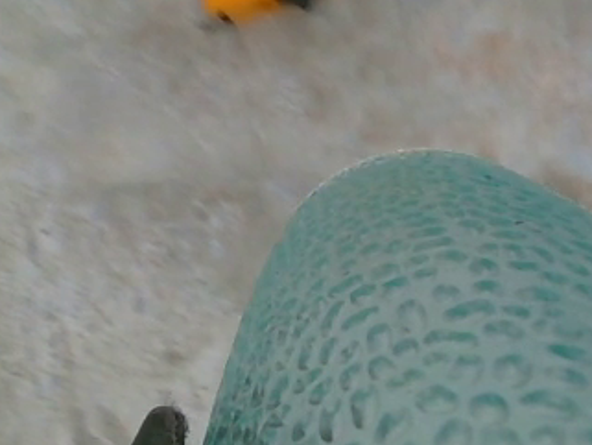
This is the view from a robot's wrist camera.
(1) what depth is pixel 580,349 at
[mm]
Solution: 72 mm
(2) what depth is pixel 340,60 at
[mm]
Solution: 240 mm
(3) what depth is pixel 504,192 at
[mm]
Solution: 103 mm
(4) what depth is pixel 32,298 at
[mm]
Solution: 246 mm
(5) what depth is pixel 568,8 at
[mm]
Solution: 235 mm
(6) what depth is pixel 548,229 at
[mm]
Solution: 93 mm
